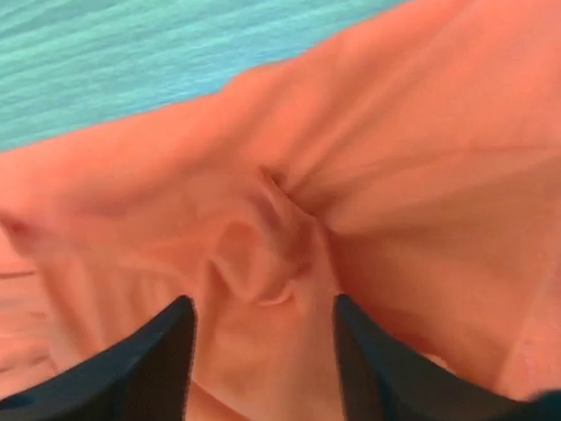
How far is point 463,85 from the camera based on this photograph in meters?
0.171

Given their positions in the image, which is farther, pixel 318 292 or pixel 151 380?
pixel 318 292

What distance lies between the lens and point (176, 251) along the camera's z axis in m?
0.219

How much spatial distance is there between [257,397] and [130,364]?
10.8 centimetres

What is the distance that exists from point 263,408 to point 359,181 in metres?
0.094

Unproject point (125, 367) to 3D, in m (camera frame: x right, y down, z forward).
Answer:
(-0.028, 0.029, 0.090)

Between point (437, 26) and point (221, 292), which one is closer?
point (437, 26)

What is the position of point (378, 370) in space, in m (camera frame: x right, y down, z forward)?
(0.018, 0.028, 0.088)

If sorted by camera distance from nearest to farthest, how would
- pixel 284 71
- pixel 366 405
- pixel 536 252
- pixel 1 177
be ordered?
1. pixel 366 405
2. pixel 536 252
3. pixel 284 71
4. pixel 1 177

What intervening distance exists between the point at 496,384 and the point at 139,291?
148 mm

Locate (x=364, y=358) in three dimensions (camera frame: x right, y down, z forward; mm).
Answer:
(16, 28, 94)

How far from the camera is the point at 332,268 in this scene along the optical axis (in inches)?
7.51

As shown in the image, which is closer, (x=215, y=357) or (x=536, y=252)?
(x=536, y=252)

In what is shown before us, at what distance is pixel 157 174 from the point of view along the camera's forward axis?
22.3 centimetres

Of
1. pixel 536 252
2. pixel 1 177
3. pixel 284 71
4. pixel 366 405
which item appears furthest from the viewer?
pixel 1 177

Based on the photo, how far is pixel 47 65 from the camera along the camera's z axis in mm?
233

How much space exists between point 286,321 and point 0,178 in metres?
0.170

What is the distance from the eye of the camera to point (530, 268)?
17.1 cm

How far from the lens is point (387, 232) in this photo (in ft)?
0.613

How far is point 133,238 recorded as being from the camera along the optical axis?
9.14 inches

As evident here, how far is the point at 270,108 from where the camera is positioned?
198 millimetres

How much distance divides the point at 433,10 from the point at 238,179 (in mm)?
94

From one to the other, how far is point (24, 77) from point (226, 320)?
14.9 cm
